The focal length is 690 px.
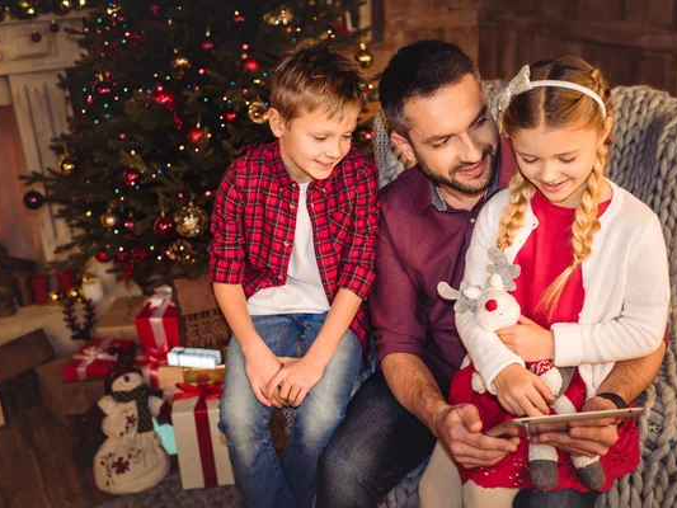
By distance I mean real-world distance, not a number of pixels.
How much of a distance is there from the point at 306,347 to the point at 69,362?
1.62m

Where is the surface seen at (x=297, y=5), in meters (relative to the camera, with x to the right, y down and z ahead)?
(-0.18, -1.10, 3.07)

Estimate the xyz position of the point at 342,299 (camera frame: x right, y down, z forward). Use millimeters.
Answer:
(11, 129, 1976)

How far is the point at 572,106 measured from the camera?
1440 millimetres

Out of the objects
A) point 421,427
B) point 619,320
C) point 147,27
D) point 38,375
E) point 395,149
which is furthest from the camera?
point 38,375

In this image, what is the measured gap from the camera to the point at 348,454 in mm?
1763

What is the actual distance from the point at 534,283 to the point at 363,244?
1.77 ft

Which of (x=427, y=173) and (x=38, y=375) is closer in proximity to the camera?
(x=427, y=173)

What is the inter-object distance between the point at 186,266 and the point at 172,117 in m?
0.61

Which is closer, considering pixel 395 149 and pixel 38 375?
pixel 395 149

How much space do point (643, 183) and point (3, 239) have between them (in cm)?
330

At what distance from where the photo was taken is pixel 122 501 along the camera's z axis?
268cm

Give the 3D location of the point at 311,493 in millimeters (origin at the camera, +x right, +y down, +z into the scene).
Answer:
(-75, 677, 1951)

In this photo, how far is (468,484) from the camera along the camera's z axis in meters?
1.57

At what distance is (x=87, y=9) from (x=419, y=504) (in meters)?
2.78

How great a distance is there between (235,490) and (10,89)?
2291mm

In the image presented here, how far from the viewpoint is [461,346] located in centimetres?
194

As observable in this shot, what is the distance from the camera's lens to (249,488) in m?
1.94

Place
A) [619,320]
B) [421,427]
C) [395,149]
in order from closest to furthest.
[619,320]
[421,427]
[395,149]

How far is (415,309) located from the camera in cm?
198

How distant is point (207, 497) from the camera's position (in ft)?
8.78

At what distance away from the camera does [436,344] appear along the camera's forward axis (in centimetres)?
201
